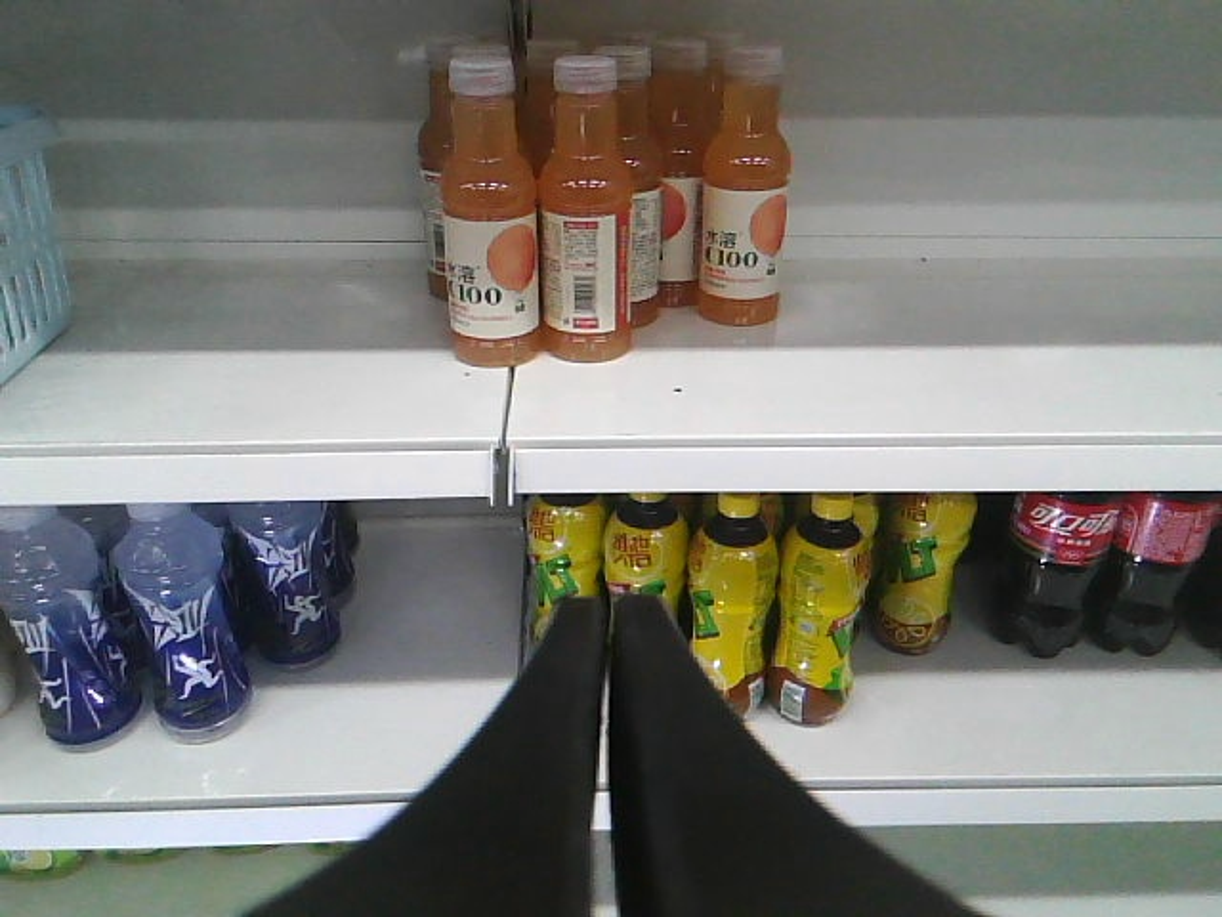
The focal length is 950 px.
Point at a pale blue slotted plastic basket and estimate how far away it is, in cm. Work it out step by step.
Position in the image: (35, 304)
Opposite edges: (35, 109), (35, 354)
Size in pixels = 354 - 109 = 245 px
Physical size ≈ 16.2 cm
Depth = focal length * physical size / size in pixels = 950 * 16.2 / 245 = 62.8 cm
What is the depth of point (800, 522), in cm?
70.0
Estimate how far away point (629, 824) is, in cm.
9.1
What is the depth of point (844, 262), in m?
0.86
